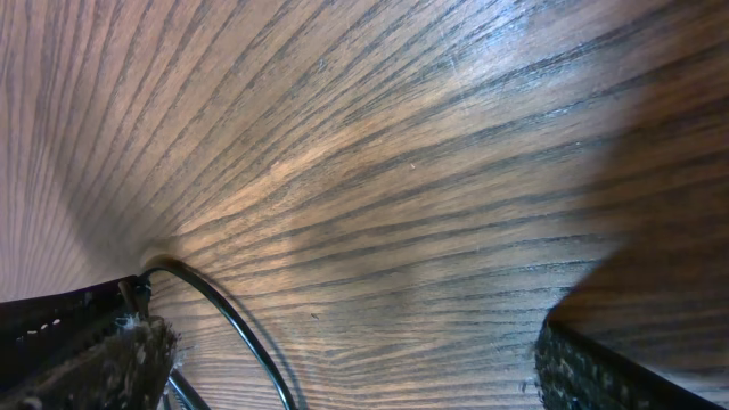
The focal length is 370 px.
(1) What's the camera's distance to the spot at pixel (548, 368), in meters? Tell me briefly.
Solution: Approximately 0.090 m.
(2) Find the depth of the spot at pixel (392, 390). (in meters) Answer in a sentence.
Solution: I'd say 0.140 m.
(3) how far away is the spot at pixel (205, 305) from the spot at pixel (392, 390)
(in meters) Tell me briefly.
Solution: Estimated: 0.107 m.
(4) Let me know whether the spot at pixel (131, 338) is farther from the camera than 0.13 m. Return a boolean.
Solution: false
(5) is the spot at pixel (448, 71) more distant from the lens than the spot at pixel (205, 305)
Return a boolean.
Solution: false
(6) Verify: the spot at pixel (284, 341) has smaller depth from the camera than the spot at pixel (408, 164). Return a boolean.
Solution: false
